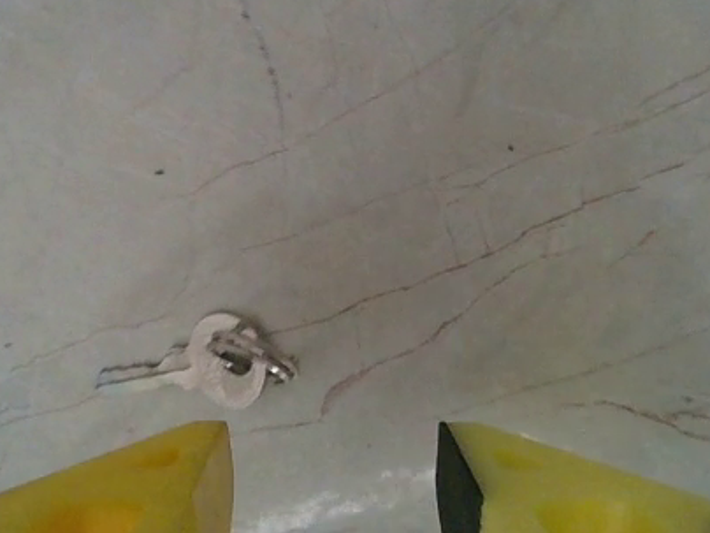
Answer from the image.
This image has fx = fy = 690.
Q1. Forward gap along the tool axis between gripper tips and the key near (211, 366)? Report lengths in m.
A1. 0.023 metres.

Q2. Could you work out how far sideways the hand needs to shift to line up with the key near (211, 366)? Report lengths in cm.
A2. Left by 2.0 centimetres.

